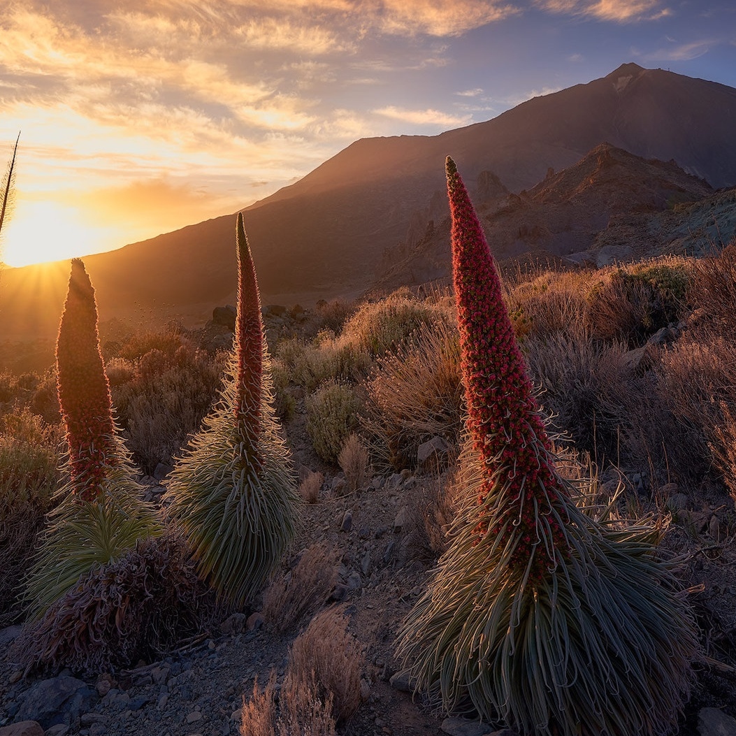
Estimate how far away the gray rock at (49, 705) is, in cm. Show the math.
Edges: (19, 700), (96, 700)
Real size ≈ 36.7 cm
Size in pixels = 96 − 19 = 77 px
Focal length ≈ 570 px
Distance from the camera = focal length × real size ÷ size in pixels = 570 × 36.7 ÷ 77 = 271.7 cm
